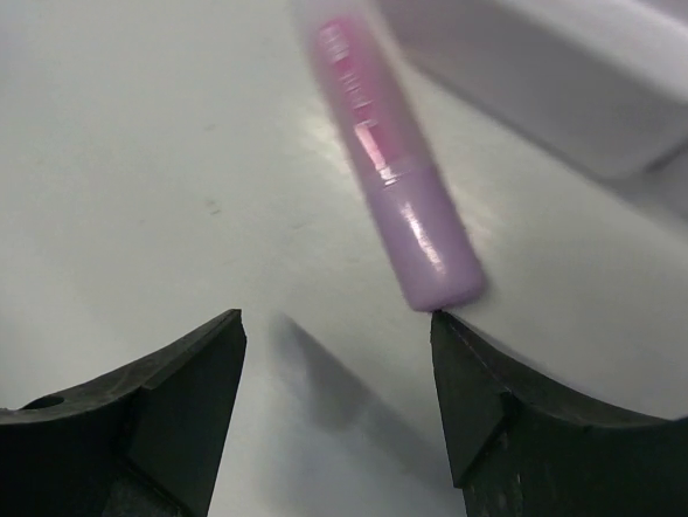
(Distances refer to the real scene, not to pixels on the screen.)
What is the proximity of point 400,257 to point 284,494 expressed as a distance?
9.7cm

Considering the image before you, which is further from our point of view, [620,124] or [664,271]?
[664,271]

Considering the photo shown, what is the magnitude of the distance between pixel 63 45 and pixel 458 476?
9.18 inches

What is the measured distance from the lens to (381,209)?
5.75 inches

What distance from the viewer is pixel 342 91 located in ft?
0.510

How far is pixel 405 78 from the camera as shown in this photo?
0.155m

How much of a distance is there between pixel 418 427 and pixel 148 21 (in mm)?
191

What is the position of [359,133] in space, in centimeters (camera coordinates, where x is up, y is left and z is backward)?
(4.1, -0.5, -15.0)

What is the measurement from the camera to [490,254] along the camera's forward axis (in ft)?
0.472

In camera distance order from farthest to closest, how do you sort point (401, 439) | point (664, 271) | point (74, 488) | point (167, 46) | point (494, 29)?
point (167, 46) → point (401, 439) → point (664, 271) → point (494, 29) → point (74, 488)

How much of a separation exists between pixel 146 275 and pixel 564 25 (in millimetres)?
168

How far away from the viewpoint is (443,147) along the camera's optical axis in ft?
0.491

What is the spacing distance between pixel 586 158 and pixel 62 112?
0.211m

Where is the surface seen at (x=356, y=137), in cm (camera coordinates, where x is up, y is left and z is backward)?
(4.0, -0.4, -15.1)

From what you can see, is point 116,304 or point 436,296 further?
point 116,304

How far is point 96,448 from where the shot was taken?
0.067 meters

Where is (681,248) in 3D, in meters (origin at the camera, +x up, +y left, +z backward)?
(0.003, -0.096, -0.127)

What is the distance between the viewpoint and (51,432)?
0.188 ft

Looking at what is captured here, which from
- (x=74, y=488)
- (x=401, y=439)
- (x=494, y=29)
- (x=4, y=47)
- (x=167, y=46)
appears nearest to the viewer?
(x=74, y=488)

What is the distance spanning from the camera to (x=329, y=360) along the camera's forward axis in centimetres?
16.1

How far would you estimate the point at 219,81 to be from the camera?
0.586ft

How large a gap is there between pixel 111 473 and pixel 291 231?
10.7 centimetres

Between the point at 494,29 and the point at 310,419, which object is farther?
the point at 310,419
